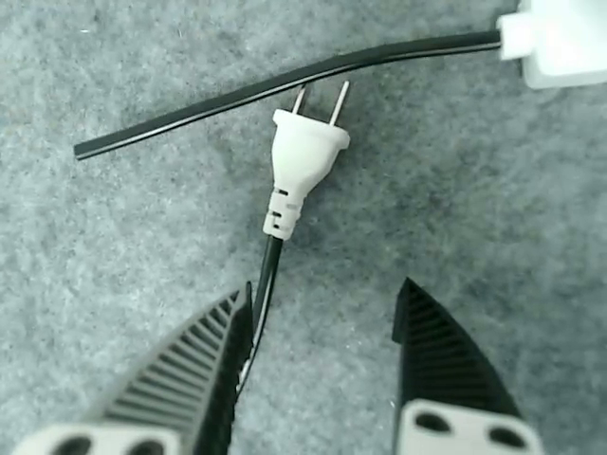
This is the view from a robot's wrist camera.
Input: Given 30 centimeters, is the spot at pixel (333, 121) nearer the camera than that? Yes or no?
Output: Yes
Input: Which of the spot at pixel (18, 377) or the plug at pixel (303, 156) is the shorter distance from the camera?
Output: The plug at pixel (303, 156)
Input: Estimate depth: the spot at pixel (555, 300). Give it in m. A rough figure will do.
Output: Around 0.13 meters
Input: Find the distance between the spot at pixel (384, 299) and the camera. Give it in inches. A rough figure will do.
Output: Around 6 inches
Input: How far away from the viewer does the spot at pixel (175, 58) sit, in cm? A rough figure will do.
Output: Around 15 centimeters
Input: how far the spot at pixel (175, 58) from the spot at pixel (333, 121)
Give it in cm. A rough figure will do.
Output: Around 6 centimeters
